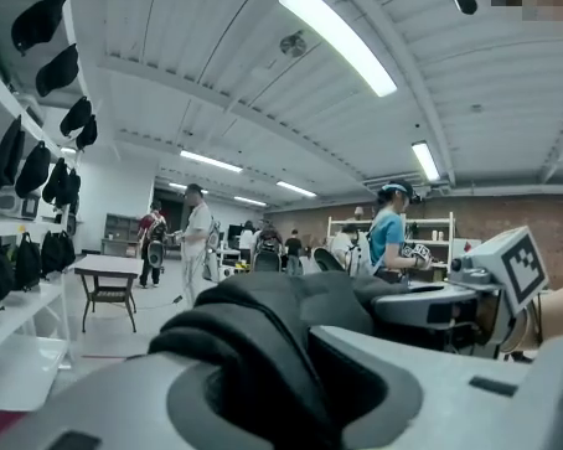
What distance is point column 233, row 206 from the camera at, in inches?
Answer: 195 in
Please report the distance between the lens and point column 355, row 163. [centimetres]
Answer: 354 cm
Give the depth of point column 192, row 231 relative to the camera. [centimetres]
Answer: 191 cm
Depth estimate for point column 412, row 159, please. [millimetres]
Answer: 2907 mm
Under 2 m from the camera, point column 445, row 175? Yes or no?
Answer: No
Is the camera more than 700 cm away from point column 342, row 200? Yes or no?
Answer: No
